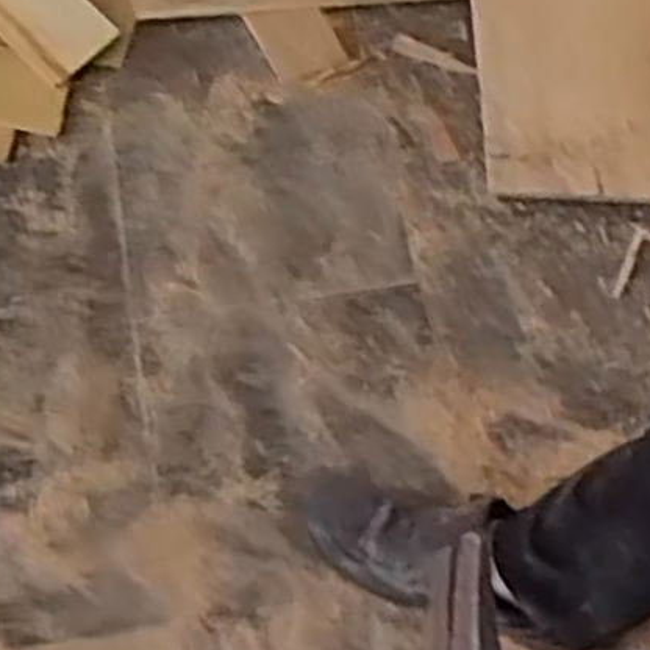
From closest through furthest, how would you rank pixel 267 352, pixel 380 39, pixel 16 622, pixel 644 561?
1. pixel 644 561
2. pixel 16 622
3. pixel 267 352
4. pixel 380 39

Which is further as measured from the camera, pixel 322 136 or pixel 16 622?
pixel 322 136

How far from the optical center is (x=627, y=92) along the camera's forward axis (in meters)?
1.298

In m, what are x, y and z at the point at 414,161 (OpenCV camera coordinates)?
(0.100, -0.182, 1.295)

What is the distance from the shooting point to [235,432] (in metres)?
1.157

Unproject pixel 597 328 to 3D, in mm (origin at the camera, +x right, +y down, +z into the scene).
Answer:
(282, 4, 1217)

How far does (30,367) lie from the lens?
118.0cm

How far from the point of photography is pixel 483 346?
1209 millimetres

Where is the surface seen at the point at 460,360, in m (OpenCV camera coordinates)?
(0.138, 0.036, 1.203)

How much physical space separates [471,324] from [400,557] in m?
0.286

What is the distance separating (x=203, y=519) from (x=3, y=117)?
19.95 inches

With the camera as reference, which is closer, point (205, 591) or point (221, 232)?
point (205, 591)

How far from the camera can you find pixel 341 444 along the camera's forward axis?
1159 millimetres

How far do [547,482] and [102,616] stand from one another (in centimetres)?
43.8

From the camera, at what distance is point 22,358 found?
1184 millimetres

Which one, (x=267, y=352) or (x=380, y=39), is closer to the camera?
(x=267, y=352)

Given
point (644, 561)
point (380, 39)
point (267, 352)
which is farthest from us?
point (380, 39)

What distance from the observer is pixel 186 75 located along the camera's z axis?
52.12 inches

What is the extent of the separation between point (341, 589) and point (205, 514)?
147mm

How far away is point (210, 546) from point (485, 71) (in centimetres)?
59.8

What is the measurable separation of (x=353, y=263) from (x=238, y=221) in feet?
0.431

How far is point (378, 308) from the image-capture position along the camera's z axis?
122.5 centimetres

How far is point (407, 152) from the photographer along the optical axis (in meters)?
1.298
